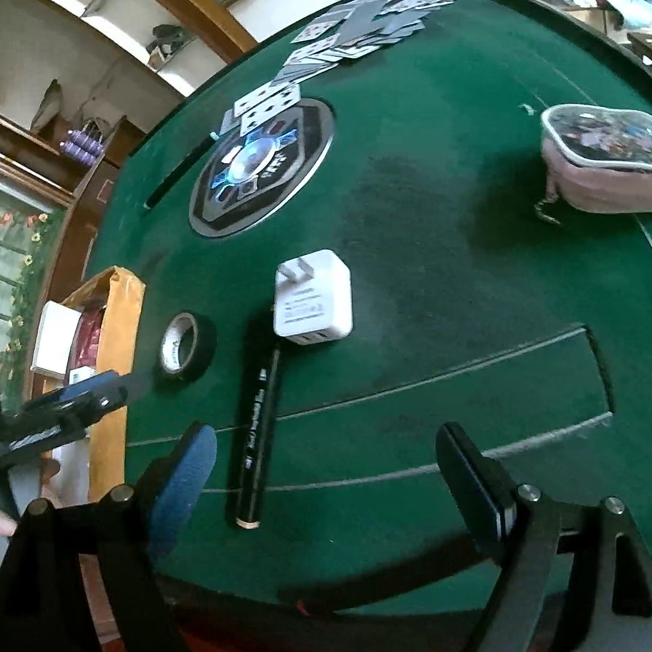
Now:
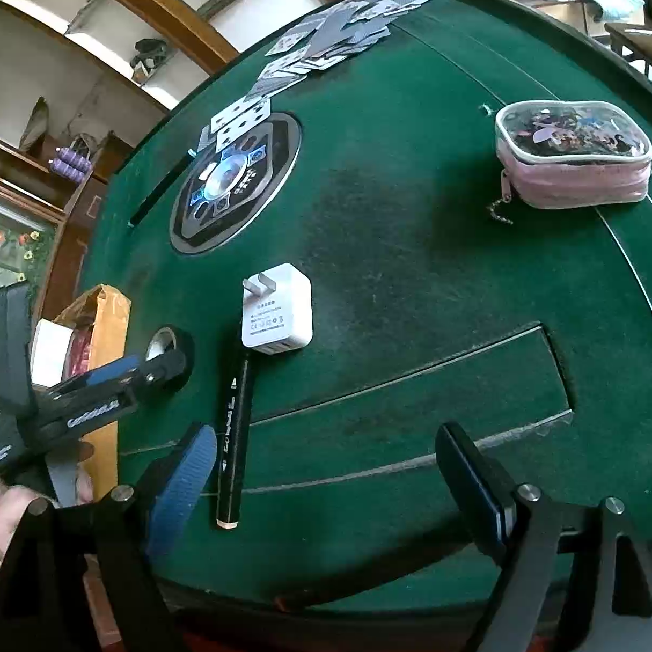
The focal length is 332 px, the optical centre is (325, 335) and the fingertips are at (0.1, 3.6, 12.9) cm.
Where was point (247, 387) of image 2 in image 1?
[277, 379]
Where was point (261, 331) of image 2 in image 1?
[296, 320]
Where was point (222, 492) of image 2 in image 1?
[245, 489]
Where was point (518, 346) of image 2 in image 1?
[561, 348]
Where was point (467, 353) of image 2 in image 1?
[512, 352]
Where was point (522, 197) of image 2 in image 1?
[567, 198]
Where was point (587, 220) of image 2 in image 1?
[626, 226]
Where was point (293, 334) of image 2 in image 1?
[333, 324]
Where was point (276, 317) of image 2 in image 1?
[314, 305]
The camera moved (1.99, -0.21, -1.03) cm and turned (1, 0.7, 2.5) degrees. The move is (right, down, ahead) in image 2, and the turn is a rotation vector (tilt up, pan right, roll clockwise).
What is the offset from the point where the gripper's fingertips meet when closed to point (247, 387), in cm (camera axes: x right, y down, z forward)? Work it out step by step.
In image 1: (277, 379)
Lens distortion: small
Corrected for the turn = (277, 379) rotated by (-1, -0.7, -2.5) degrees = (275, 387)
Parallax in x = 275 - 247 = 28 px
Pixels from centre = 275 - 325 = -50 px
Depth = (focal length × move right - pixels from centre × move ahead) / parallax = (332 × 1.99 - (-50) × (-1.03)) / 28 = (660.68 - 51.5) / 28 = 609.18 / 28 = 21.8 cm
Right of the camera ≈ -5.3 cm
Down from the camera ≈ 3.6 cm
From the fingertips = (right, down, depth) - fingertips = (-5.3, 3.6, 21.8) - (0.1, 3.6, 12.9) = (-5.4, 0.0, 8.9) cm
Between the fingers? no
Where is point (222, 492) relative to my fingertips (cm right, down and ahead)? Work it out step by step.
In image 1: (245, 489)
Lens distortion: too large to triangulate
Depth ≈ 19.7 cm
Right of the camera ≈ -6.9 cm
Down from the camera ≈ 10.6 cm
From the fingertips = (right, down, depth) - fingertips = (-6.9, 10.6, 19.7) - (0.1, 3.6, 12.9) = (-7.0, 7.0, 6.8) cm
Between the fingers? no
